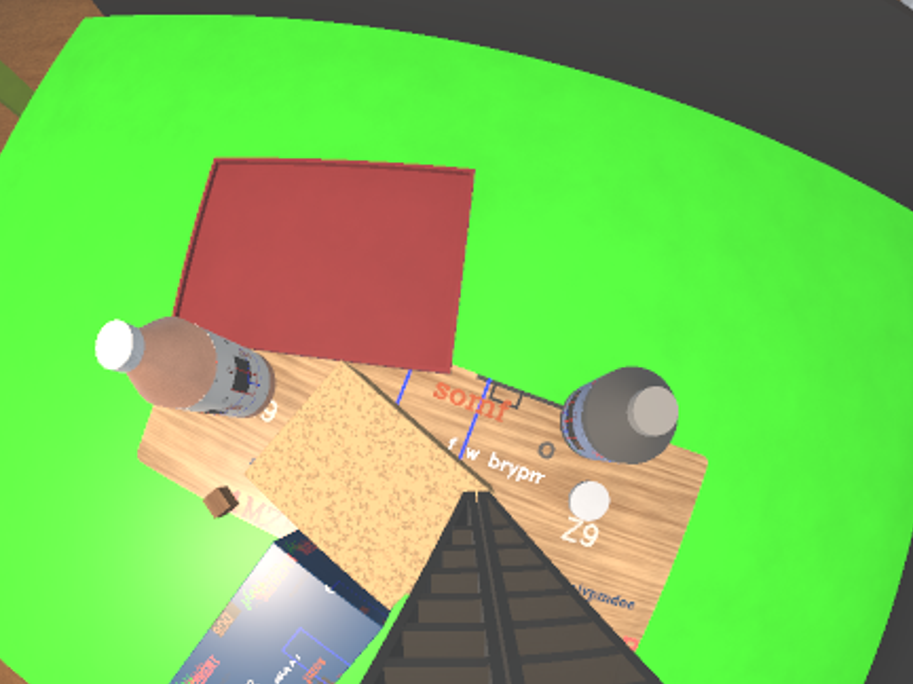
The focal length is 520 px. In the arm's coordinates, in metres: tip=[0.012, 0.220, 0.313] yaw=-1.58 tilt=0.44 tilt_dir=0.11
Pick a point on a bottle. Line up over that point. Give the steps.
Bottle: pixel (620, 416)
Spot straight below the gripper: (470, 464)
Gap right in the picture ~ 0.096 m
Gap up in the picture ~ 0.034 m
Picture right, in the arm's axes = (cos(yaw), sin(yaw)) = (cos(-1.58), sin(-1.58)) = (-0.009, -1.000)
Picture up, in the arm's axes = (-sin(yaw), cos(yaw)) = (1.000, -0.009)
Move = gap right * picture right + gap up * picture up = 0.096 * (-0.009, -1.000) + 0.034 * (1.000, -0.009) = (0.033, -0.096) m
New position = tip + move = (0.012, 0.220) + (0.033, -0.096) = (0.045, 0.124) m
Distance to move = sqrt(0.033**2 + (-0.096)**2) = 0.102 m
Lined up already (within 0.02 m)? 0.102 >= 0.02, so no
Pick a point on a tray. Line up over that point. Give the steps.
Tray: pixel (330, 258)
Spot straight below the gripper: (470, 464)
Gap right in the picture ~ -0.129 m
Gap up in the picture ~ 0.190 m
Picture right, in the arm's axes = (cos(yaw), sin(yaw)) = (cos(-1.58), sin(-1.58)) = (-0.009, -1.000)
Picture up, in the arm's axes = (-sin(yaw), cos(yaw)) = (1.000, -0.009)
Move = gap right * picture right + gap up * picture up = -0.129 * (-0.009, -1.000) + 0.190 * (1.000, -0.009) = (0.191, 0.127) m
New position = tip + move = (0.012, 0.220) + (0.191, 0.127) = (0.203, 0.347) m
Distance to move = sqrt(0.191**2 + 0.127**2) = 0.229 m
Lined up already (within 0.02 m)? 0.229 >= 0.02, so no
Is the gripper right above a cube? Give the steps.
Cube: pixel (220, 501)
Spot straight below the gripper: (470, 464)
Gap right in the picture ~ -0.223 m
Gap up in the picture ~ -0.038 m
Picture right, in the arm's axes = (cos(yaw), sin(yaw)) = (cos(-1.58), sin(-1.58)) = (-0.009, -1.000)
Picture up, in the arm's axes = (-sin(yaw), cos(yaw)) = (1.000, -0.009)
Move = gap right * picture right + gap up * picture up = -0.223 * (-0.009, -1.000) + (-0.038) * (1.000, -0.009) = (-0.036, 0.223) m
New position = tip + move = (0.012, 0.220) + (-0.036, 0.223) = (-0.024, 0.443) m
Distance to move = sqrt((-0.036)**2 + 0.223**2) = 0.226 m
Lined up (within 0.02 m)? 0.226 >= 0.02, so no
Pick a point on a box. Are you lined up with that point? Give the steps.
Box: pixel (364, 482)
Spot straight below the gripper: (470, 464)
Gap right in the picture ~ -0.075 m
Gap up in the picture ~ -0.009 m
Picture right, in the arm's axes = (cos(yaw), sin(yaw)) = (cos(-1.58), sin(-1.58)) = (-0.009, -1.000)
Picture up, in the arm's axes = (-sin(yaw), cos(yaw)) = (1.000, -0.009)
Move = gap right * picture right + gap up * picture up = -0.075 * (-0.009, -1.000) + (-0.009) * (1.000, -0.009) = (-0.008, 0.075) m
New position = tip + move = (0.012, 0.220) + (-0.008, 0.075) = (0.004, 0.295) m
Distance to move = sqrt((-0.008)**2 + 0.075**2) = 0.075 m
Lined up (within 0.02 m)? 0.075 >= 0.02, so no
